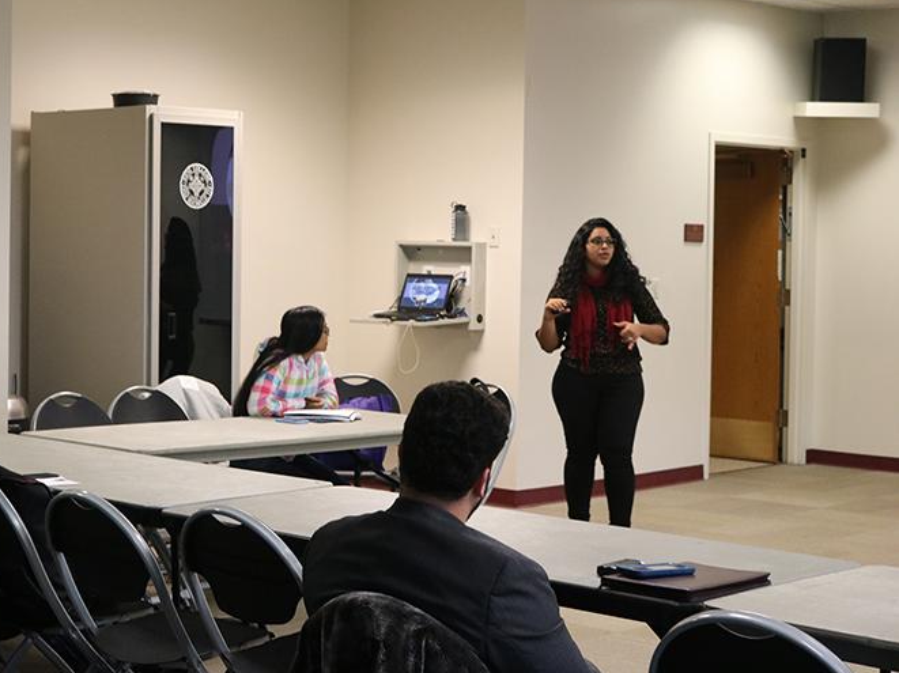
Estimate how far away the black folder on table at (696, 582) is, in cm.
344.7
